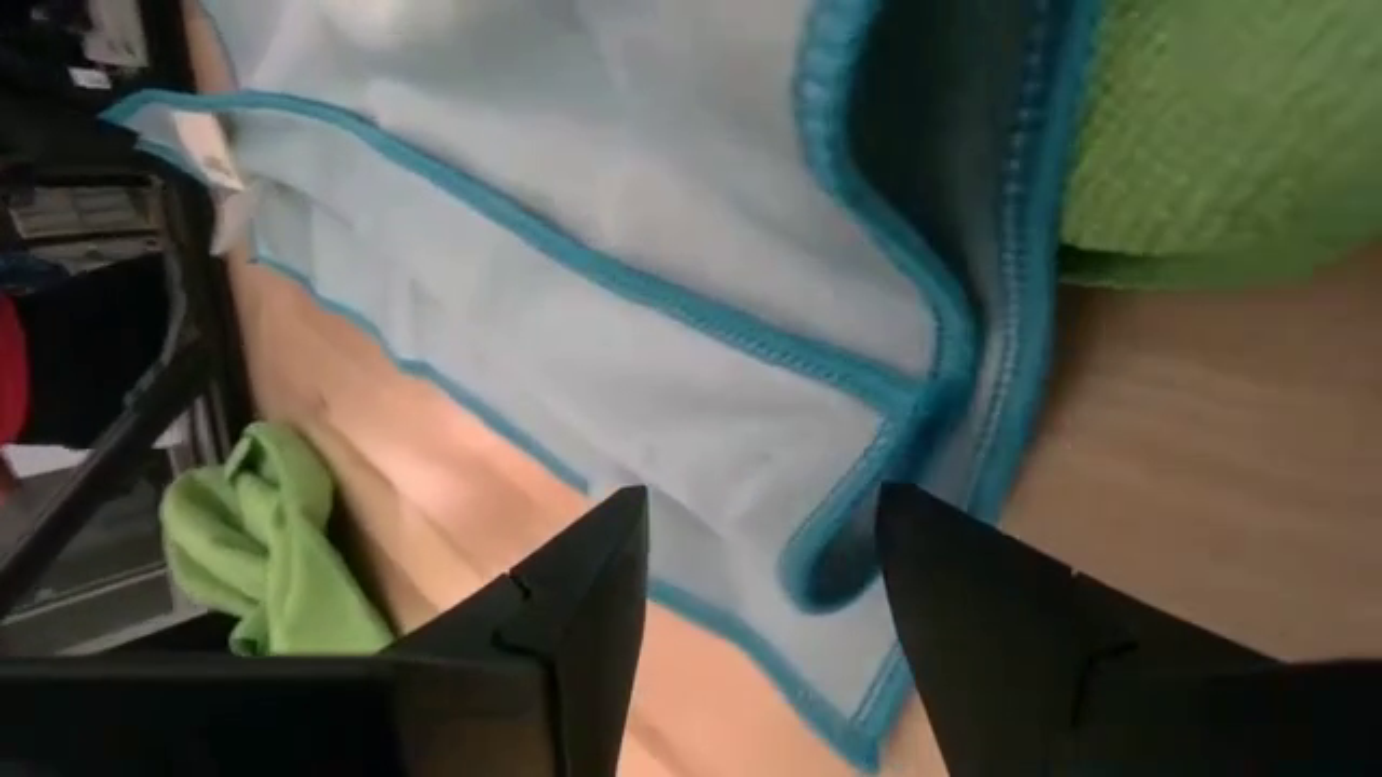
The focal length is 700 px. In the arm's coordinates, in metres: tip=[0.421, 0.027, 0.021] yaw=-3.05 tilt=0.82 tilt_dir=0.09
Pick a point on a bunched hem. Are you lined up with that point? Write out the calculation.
Bunched hem: at (918, 441)
Spot straight below the gripper: (844, 472)
Error right in the image ~ 0.013 m
Error up in the image ~ 0.010 m
Image right, in the arm's axes = (cos(yaw), sin(yaw)) = (cos(-3.05), sin(-3.05)) = (-0.996, -0.091)
Image up, in the arm's axes = (-sin(yaw), cos(yaw)) = (0.091, -0.996)
Move = error right * image right + error up * image up = 0.013 * (-0.996, -0.091) + 0.010 * (0.091, -0.996) = (-0.012, -0.011) m
Target = tip + move = (0.421, 0.027) + (-0.012, -0.011) = (0.409, 0.016) m
Length of the move = sqrt((-0.012)**2 + (-0.011)**2) = 0.016 m
Lined up (within 0.02 m)? 0.016 < 0.02, so yes
